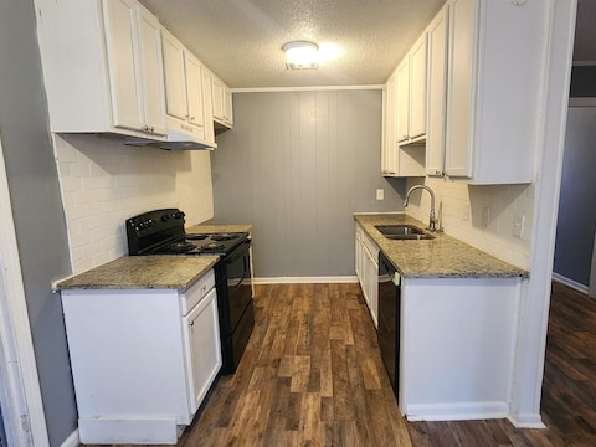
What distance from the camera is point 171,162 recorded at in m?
3.15

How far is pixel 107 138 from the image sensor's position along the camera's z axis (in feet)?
7.12

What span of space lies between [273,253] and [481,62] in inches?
125

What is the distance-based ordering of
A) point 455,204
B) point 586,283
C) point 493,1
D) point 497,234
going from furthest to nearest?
1. point 586,283
2. point 455,204
3. point 497,234
4. point 493,1

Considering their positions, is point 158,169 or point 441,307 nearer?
point 441,307

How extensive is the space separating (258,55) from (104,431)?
2811 mm

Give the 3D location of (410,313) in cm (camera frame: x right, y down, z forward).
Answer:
(63, 50, 184)

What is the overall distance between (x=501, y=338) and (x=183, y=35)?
9.44ft

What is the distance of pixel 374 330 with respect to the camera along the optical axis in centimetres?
299

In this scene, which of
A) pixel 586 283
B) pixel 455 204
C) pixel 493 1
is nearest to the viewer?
pixel 493 1

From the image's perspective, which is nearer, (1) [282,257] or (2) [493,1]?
(2) [493,1]

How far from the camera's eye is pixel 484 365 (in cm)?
187

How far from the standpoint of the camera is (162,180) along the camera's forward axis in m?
2.95

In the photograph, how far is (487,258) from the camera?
1.99 m

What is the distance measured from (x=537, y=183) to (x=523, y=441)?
1.36 m

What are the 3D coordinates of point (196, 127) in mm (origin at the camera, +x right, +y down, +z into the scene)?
(-821, -791, 2835)

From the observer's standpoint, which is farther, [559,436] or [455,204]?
[455,204]

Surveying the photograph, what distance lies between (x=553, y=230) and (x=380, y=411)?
1.40 meters

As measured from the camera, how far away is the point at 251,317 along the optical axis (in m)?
3.07

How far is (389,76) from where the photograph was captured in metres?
3.53

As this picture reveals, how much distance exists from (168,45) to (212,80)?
98 centimetres

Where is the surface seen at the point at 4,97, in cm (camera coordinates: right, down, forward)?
(-124, -53, 151)

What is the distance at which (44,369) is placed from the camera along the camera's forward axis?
169 centimetres
